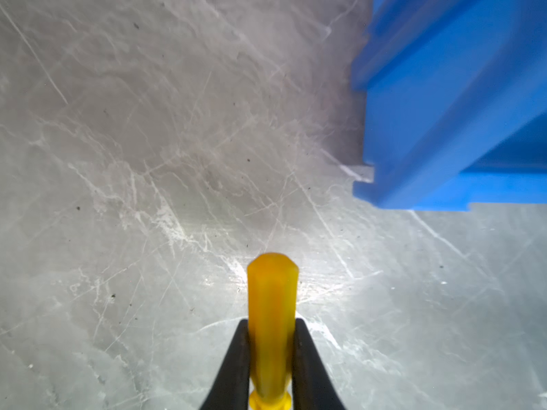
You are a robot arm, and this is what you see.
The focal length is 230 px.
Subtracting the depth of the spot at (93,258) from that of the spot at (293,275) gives -8 centimetres.
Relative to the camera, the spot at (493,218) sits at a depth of 16 centimetres.
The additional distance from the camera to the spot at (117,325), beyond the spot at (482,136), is 11 centimetres.
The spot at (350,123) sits 15 centimetres from the camera.
